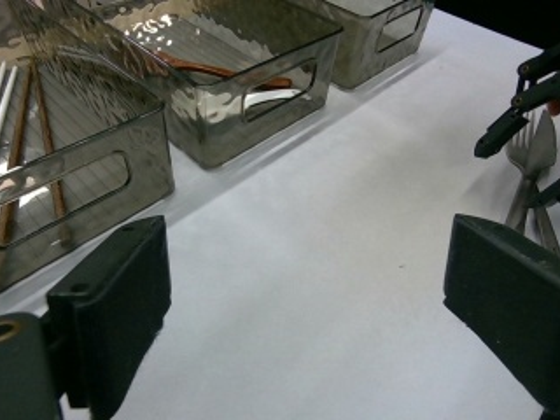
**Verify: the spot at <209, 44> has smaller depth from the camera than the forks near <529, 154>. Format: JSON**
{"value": false}

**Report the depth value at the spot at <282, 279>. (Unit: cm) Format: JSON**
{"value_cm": 24.4}

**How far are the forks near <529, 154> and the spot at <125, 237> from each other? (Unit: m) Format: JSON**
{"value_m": 0.373}

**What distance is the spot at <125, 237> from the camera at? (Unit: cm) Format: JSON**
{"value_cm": 8.5}

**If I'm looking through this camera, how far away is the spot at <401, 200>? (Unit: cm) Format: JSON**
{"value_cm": 30.0}

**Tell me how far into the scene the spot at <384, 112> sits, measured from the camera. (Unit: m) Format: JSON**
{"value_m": 0.377}

